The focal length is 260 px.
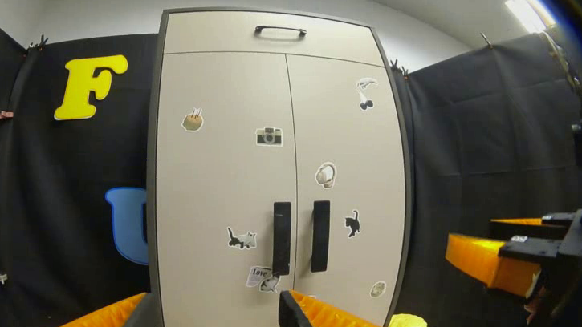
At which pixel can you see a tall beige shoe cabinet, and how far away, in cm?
[278, 188], 46.9 cm

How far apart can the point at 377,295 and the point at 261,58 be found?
644mm

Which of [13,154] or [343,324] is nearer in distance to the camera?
[343,324]

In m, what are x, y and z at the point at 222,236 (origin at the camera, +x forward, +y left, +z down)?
(0.431, 0.118, 0.149)

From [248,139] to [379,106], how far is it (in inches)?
12.42

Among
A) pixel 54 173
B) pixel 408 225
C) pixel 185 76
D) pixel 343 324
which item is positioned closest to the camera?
pixel 343 324

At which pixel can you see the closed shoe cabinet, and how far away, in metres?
[226,188], 0.444 metres

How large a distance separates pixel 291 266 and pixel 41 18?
5.537 ft

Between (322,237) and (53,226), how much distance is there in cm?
88.6

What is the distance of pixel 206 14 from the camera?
49.6cm

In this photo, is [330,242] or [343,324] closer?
[343,324]

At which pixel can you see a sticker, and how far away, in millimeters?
(259, 277), 441 millimeters

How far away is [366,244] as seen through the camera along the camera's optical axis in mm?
505

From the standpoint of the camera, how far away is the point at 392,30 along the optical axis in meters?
1.267

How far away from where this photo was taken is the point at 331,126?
51.6 centimetres

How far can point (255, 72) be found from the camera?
495 millimetres

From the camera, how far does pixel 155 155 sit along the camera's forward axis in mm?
414

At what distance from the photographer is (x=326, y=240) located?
1.460 ft

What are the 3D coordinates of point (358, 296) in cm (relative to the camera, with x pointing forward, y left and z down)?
(49.0, -17.2, 32.0)

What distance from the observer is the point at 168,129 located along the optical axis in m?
0.428
